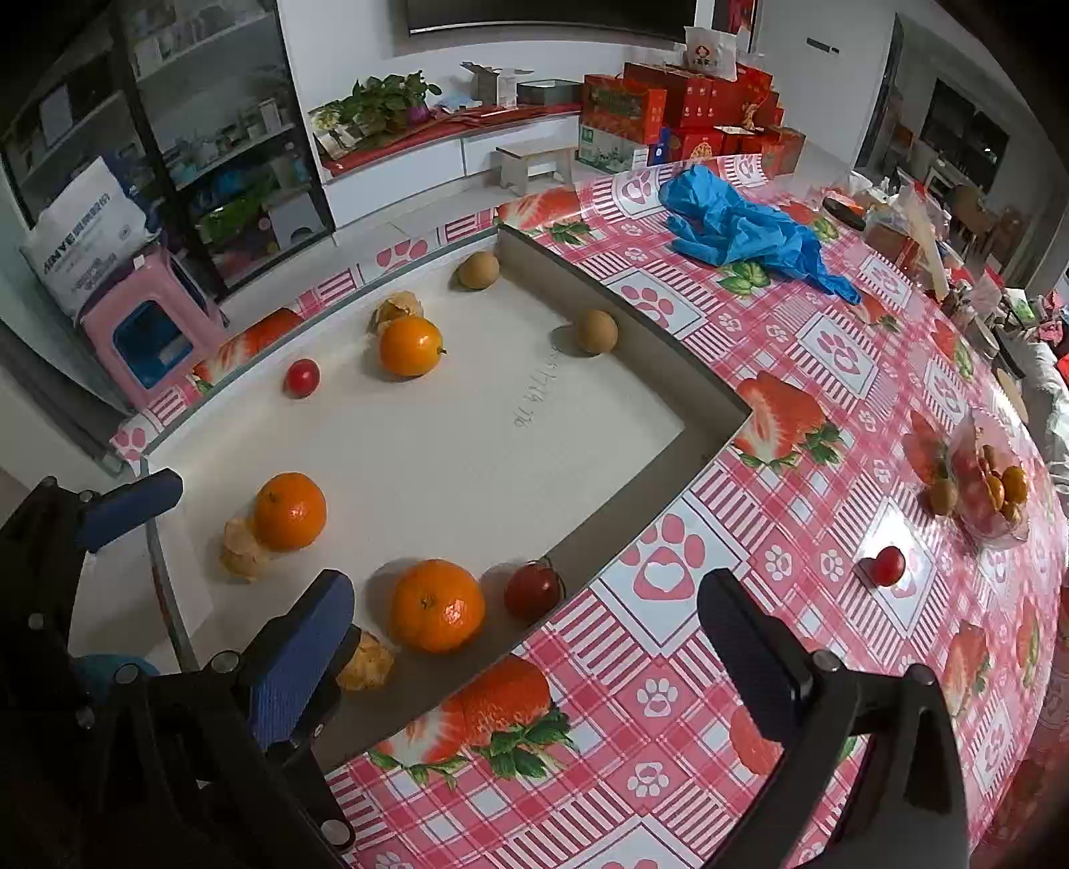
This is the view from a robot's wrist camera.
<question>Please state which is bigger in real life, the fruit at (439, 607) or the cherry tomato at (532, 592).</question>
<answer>fruit</answer>
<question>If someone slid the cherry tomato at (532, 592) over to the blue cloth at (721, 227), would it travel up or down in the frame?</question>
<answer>up</answer>
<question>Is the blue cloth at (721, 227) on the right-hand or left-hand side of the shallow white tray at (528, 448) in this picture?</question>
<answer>right</answer>
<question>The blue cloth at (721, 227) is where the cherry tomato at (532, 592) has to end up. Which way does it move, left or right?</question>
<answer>right</answer>
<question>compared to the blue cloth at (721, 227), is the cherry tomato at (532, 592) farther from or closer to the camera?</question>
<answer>closer</answer>
